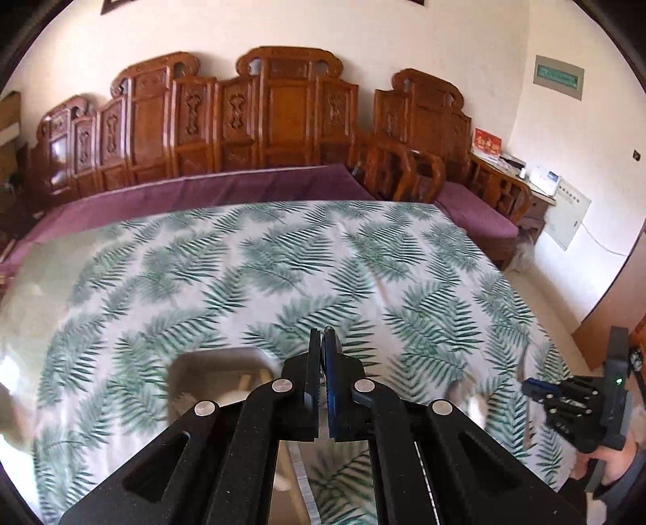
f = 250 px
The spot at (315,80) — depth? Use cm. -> 93.0 cm
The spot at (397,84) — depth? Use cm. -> 100.8 cm
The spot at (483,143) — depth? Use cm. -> 125.2 cm
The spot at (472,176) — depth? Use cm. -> 127.0 cm
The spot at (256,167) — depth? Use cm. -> 109.5 cm
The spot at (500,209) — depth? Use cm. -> 110.2 cm
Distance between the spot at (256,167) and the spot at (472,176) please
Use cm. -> 128.2 cm
